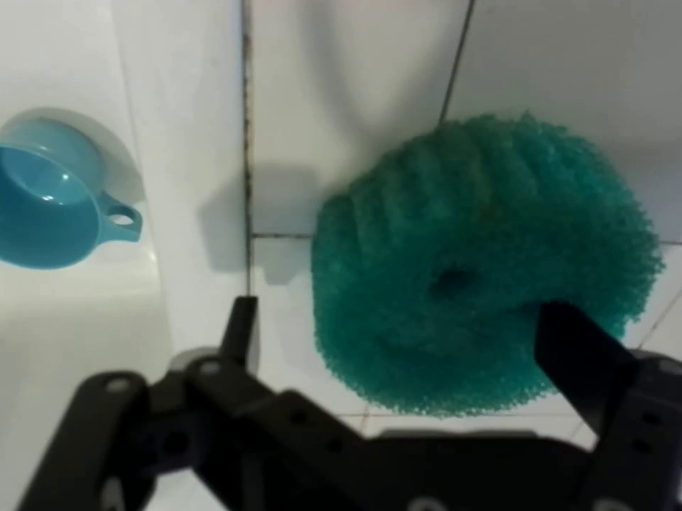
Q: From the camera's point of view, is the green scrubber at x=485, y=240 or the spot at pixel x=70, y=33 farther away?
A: The spot at pixel x=70, y=33
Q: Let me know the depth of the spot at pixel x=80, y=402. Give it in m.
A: 0.10 m
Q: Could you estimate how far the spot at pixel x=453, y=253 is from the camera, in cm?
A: 13 cm
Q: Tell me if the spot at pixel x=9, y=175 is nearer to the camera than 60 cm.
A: Yep
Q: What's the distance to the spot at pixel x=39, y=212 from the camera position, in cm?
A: 36 cm
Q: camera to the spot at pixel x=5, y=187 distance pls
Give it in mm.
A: 345 mm
